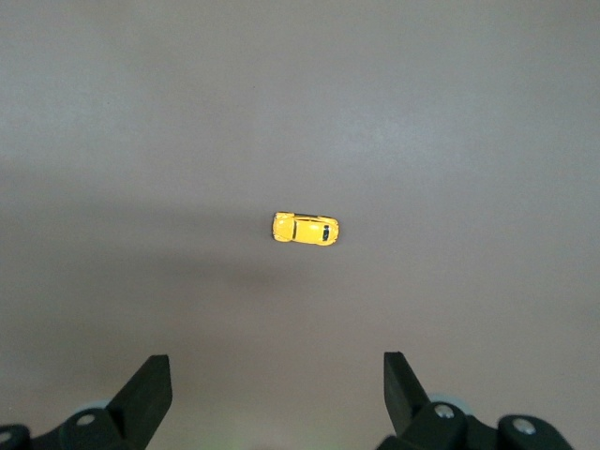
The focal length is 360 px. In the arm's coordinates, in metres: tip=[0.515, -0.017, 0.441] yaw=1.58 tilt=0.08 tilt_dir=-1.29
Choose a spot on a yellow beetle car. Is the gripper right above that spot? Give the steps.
Yellow beetle car: pixel (320, 230)
Going straight down, the gripper lands at: (311, 229)
Gap right in the image ≈ 0.013 m
Gap up in the image ≈ -0.001 m
Image right, in the arm's axes = (cos(yaw), sin(yaw)) = (cos(1.58), sin(1.58)) = (-0.009, 1.000)
Image up, in the arm's axes = (-sin(yaw), cos(yaw)) = (-1.000, -0.009)
Move = gap right · image right + gap up · image up = 0.013 · (-0.009, 1.000) + (-0.001) · (-1.000, -0.009) = (0.001, 0.013) m
New position = tip + move = (0.515, -0.017) + (0.001, 0.013) = (0.516, -0.004) m
Distance to move = √(0.001² + 0.013²) = 0.013 m
Lined up (within 0.02 m)? 0.013 < 0.02, so yes
